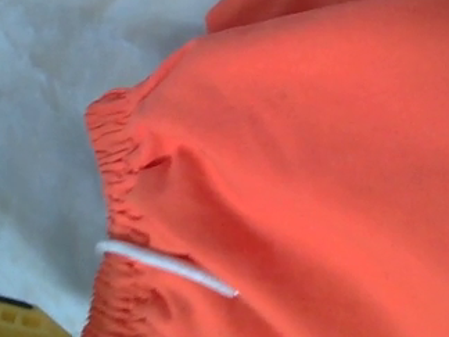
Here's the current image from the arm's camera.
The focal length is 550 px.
Operator: The thin white strip sits on which side of the fingers, left or right?
Robot: Left.
Operator: is the gripper right of the red-orange shorts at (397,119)
Robot: No.
Operator: How far away from the viewer does the red-orange shorts sit (cm)?
Robot: Approximately 15.0 cm.
Operator: What is the forward (approach-axis) distance from the jaw tips to the thin white strip (cm)?
Robot: Approximately 10.0 cm.
